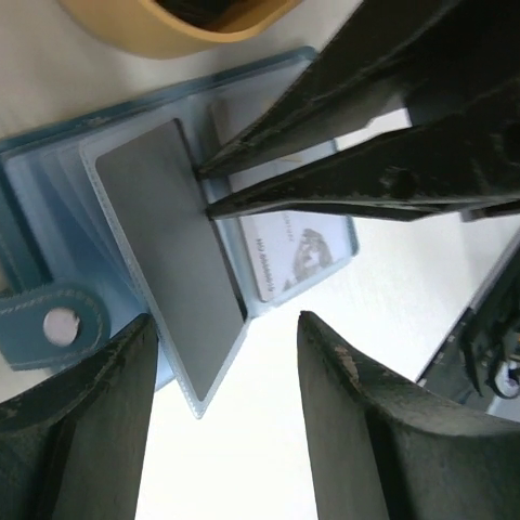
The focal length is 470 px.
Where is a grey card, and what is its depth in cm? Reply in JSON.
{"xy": [145, 183], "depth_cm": 14.1}
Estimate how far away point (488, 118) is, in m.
0.089
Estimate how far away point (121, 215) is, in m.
0.130
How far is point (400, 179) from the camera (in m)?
0.116
